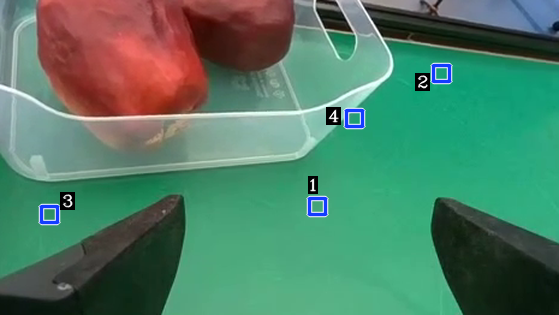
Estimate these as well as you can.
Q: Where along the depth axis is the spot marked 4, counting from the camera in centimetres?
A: 29.3 cm.
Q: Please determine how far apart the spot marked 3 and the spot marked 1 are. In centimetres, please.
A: 14.6 cm.
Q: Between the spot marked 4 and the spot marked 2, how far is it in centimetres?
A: 13.1 cm.
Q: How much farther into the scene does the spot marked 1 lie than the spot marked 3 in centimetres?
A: 5.9 cm.
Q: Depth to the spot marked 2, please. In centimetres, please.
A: 36.8 cm.
